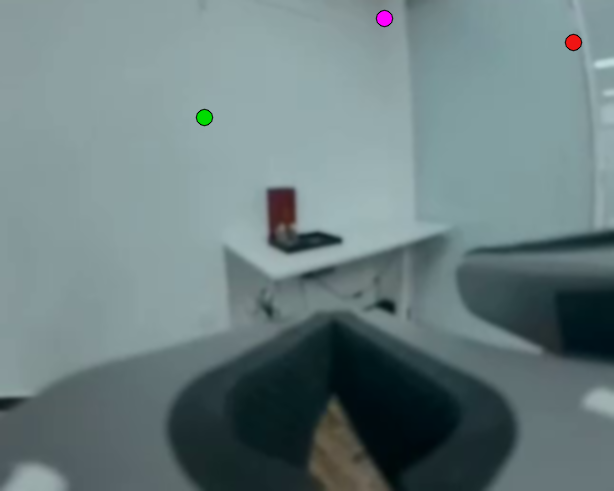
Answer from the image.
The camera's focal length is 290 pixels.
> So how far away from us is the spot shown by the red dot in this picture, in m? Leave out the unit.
0.82
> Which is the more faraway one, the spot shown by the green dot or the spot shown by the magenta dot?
spot shown by the magenta dot
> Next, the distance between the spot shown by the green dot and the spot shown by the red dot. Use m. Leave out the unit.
1.92
